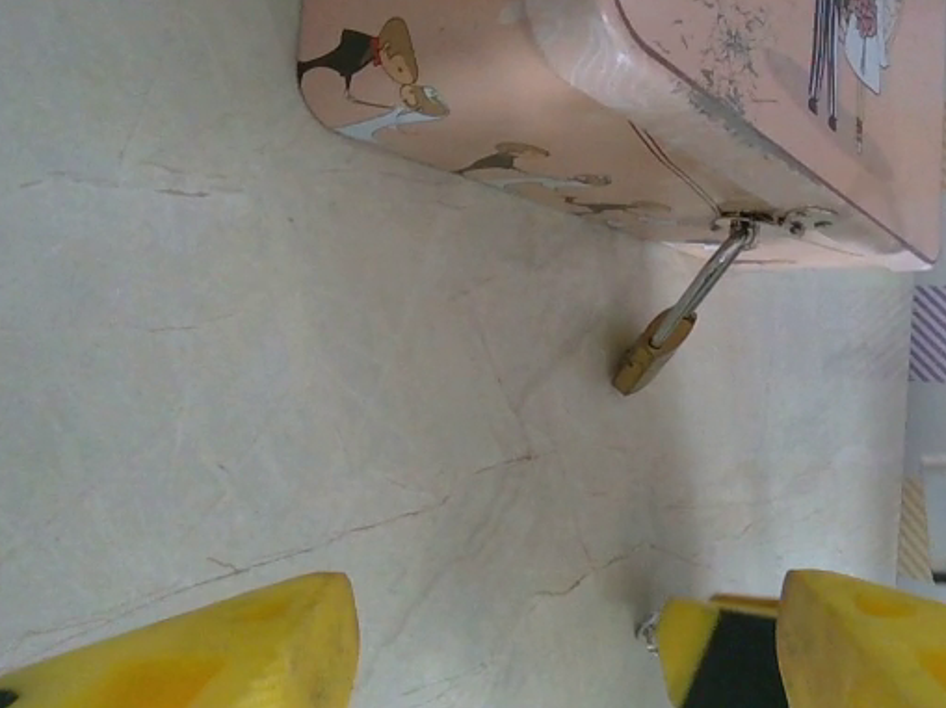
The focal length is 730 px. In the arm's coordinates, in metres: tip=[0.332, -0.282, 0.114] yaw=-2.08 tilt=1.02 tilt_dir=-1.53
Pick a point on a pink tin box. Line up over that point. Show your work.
Pink tin box: at (651, 62)
Spot straight below the gripper: (191, 511)
Error right in the image ~ 0.032 m
Error up in the image ~ 0.080 m
Image right, in the arm's axes = (cos(yaw), sin(yaw)) = (cos(-2.08), sin(-2.08)) = (-0.487, -0.873)
Image up, in the arm's axes = (-sin(yaw), cos(yaw)) = (0.873, -0.487)
Move = error right * image right + error up * image up = 0.032 * (-0.487, -0.873) + 0.080 * (0.873, -0.487) = (0.054, -0.067) m
Goal = tip + move = (0.332, -0.282) + (0.054, -0.067) = (0.386, -0.349) m
Distance to move = sqrt(0.054**2 + (-0.067)**2) = 0.086 m
Lined up before the move (within 0.02 m)? 0.086 >= 0.02, so no
